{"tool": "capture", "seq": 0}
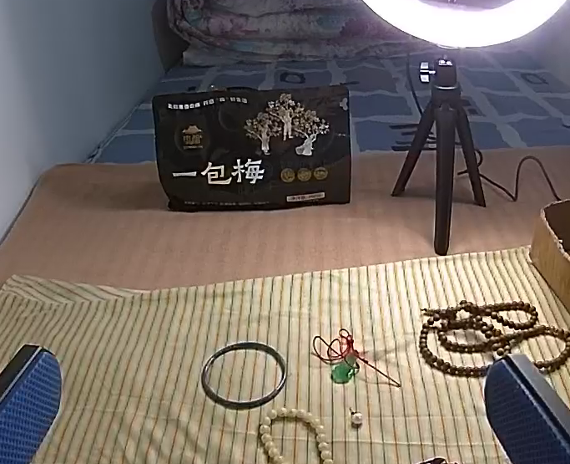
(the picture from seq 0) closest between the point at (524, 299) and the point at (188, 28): the point at (524, 299)
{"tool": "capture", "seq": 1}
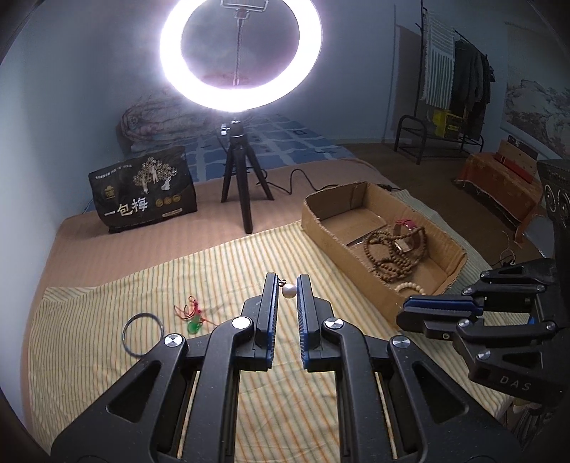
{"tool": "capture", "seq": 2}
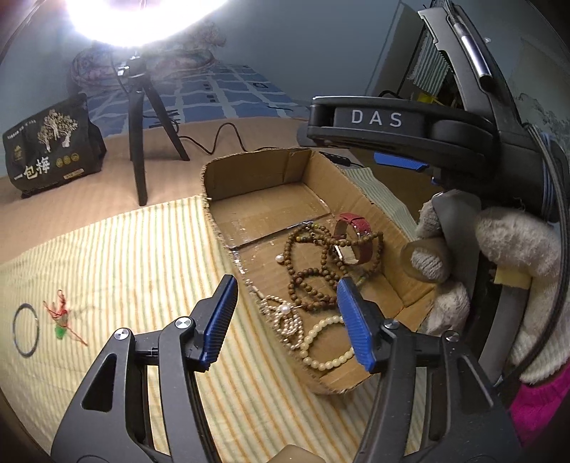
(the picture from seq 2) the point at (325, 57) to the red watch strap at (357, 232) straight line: 1.733 m
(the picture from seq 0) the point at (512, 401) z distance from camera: 0.094 m
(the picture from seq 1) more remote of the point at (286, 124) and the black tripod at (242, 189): the point at (286, 124)
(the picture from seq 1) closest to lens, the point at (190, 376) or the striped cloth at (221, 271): the point at (190, 376)
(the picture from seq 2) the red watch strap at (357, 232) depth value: 0.216 m
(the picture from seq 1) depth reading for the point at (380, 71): 1.515 m
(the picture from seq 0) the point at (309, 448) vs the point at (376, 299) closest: the point at (309, 448)
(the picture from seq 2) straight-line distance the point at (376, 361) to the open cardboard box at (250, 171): 0.257 m
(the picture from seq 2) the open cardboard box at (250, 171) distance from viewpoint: 0.277 m
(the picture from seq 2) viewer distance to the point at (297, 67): 1.340 m
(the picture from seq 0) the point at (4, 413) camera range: 0.081 m
